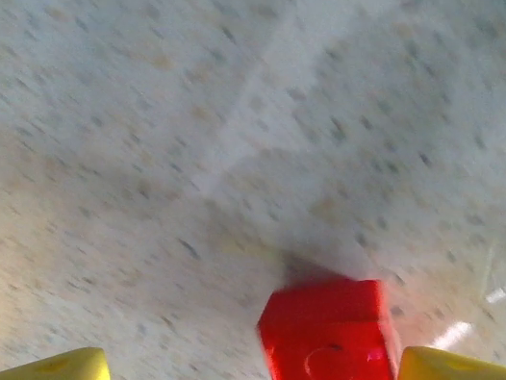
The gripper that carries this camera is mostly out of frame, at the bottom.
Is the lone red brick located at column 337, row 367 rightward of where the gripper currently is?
yep
